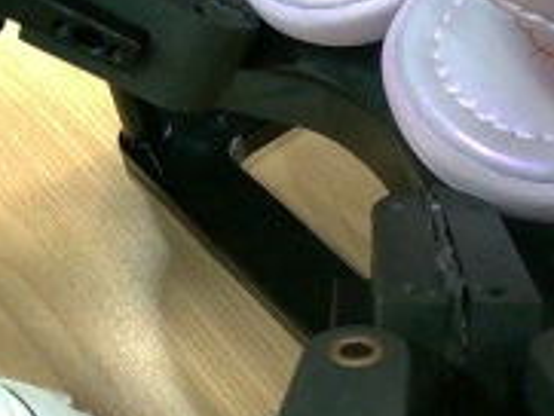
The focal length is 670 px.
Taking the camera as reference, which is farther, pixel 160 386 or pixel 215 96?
pixel 160 386

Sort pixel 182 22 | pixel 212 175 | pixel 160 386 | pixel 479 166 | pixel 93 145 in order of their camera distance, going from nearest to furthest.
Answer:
pixel 479 166
pixel 182 22
pixel 160 386
pixel 212 175
pixel 93 145

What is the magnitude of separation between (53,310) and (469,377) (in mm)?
192

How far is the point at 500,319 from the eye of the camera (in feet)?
0.235

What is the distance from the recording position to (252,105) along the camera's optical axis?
152mm

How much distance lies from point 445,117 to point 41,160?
0.222 m

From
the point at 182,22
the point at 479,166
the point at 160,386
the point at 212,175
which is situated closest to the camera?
the point at 479,166

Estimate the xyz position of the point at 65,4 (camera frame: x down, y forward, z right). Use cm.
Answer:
(-3.7, 12.6, -3.7)

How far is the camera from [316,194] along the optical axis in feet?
0.848

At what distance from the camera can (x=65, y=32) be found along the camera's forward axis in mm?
128

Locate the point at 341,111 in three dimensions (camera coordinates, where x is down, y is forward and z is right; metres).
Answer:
(-0.019, 0.132, 0.013)

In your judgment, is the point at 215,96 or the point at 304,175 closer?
the point at 215,96

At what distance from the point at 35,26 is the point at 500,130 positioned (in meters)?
0.087

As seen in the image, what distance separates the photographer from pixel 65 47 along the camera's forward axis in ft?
0.431

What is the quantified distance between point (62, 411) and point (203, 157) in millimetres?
106

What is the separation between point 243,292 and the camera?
9.22 inches

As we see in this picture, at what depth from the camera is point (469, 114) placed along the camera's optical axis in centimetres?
9.9

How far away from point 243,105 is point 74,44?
0.126 ft

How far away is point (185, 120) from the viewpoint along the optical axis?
275 mm

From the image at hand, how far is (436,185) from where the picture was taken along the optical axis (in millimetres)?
95

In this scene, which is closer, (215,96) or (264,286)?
(215,96)

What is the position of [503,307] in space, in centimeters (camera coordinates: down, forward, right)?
(1.1, 7.1, 2.5)
